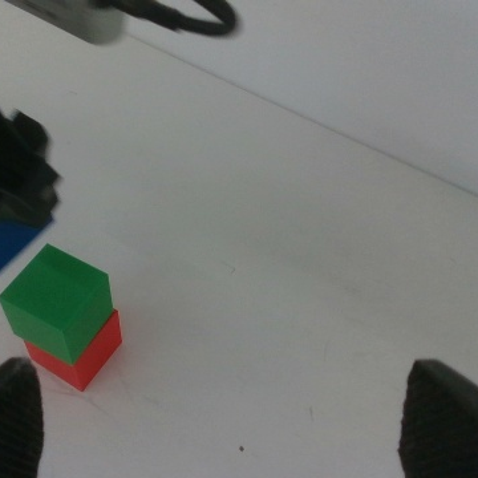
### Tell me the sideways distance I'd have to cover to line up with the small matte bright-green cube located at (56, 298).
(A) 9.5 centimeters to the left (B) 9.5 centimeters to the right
(A) 9.5 centimeters to the left

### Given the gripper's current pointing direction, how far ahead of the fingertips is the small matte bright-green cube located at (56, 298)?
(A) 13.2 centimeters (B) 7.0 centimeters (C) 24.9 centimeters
(C) 24.9 centimeters

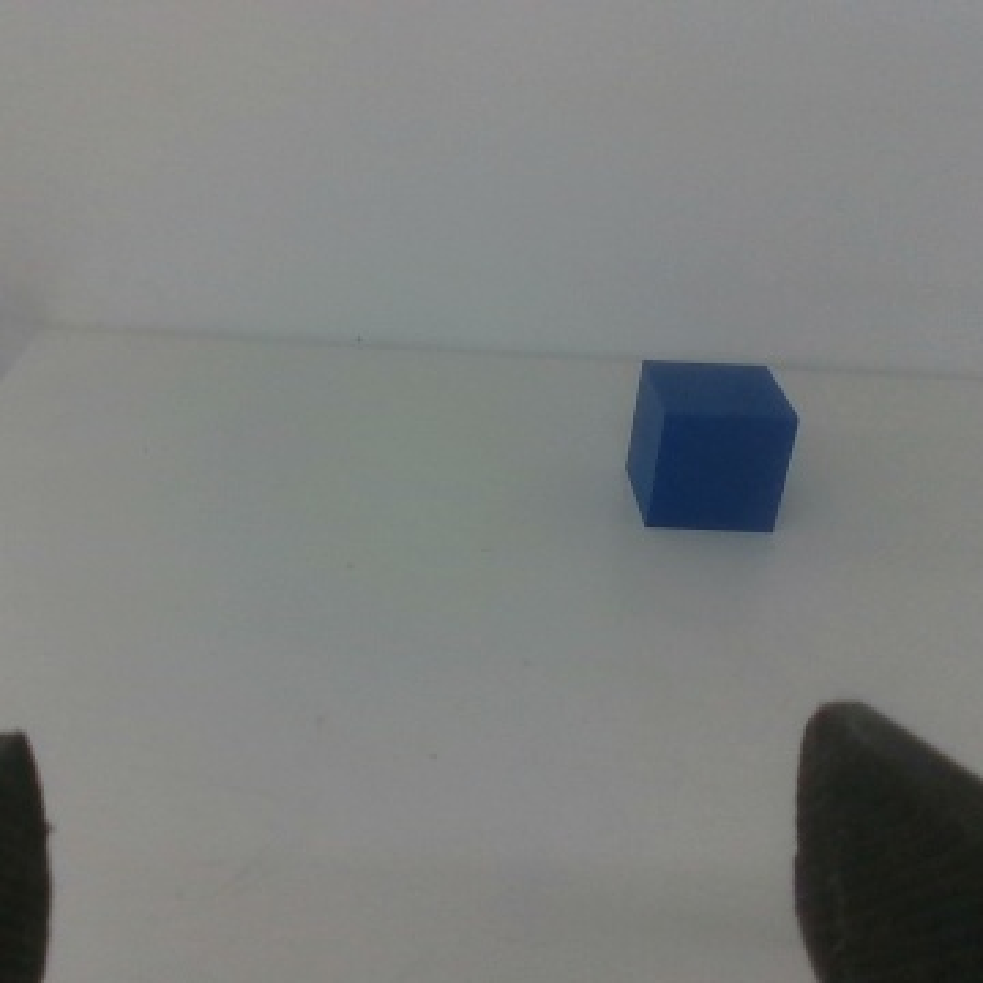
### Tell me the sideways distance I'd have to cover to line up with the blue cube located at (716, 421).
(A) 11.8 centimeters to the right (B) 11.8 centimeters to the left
(A) 11.8 centimeters to the right

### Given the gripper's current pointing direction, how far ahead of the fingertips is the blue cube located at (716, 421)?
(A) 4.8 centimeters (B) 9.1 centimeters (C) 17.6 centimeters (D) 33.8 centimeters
(D) 33.8 centimeters

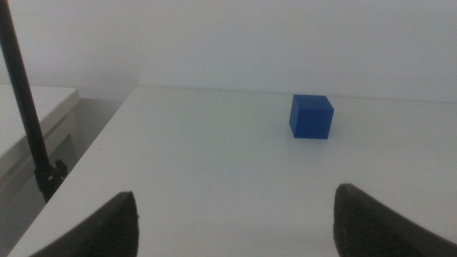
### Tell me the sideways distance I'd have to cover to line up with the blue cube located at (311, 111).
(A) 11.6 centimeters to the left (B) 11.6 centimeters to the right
(B) 11.6 centimeters to the right

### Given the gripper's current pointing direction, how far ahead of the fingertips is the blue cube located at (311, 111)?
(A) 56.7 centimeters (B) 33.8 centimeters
(B) 33.8 centimeters

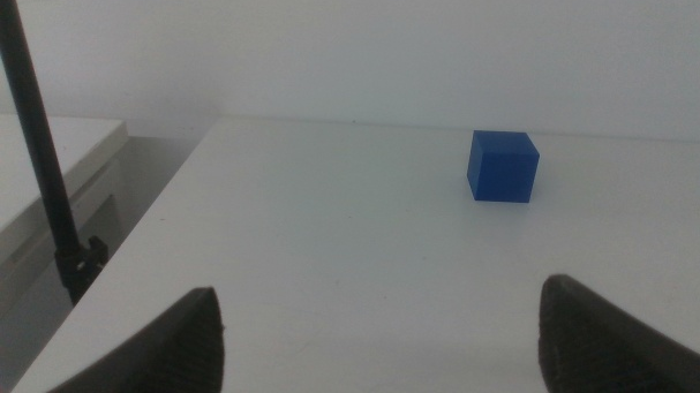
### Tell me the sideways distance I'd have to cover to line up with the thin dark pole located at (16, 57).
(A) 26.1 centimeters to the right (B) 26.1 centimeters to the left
(B) 26.1 centimeters to the left

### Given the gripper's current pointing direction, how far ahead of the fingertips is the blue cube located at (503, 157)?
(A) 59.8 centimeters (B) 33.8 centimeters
(B) 33.8 centimeters

